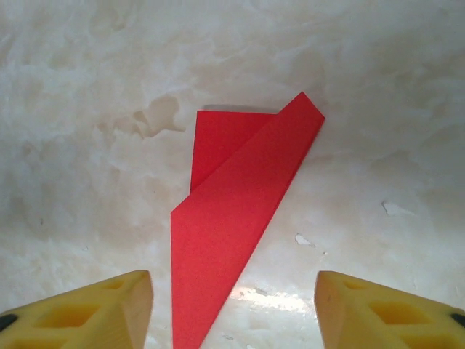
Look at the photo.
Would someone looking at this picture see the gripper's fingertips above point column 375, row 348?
yes
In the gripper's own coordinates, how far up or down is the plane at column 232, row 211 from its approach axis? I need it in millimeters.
down: 23 millimeters
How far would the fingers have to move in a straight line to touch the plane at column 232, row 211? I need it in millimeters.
85 millimeters
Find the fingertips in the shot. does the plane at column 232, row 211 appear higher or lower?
higher
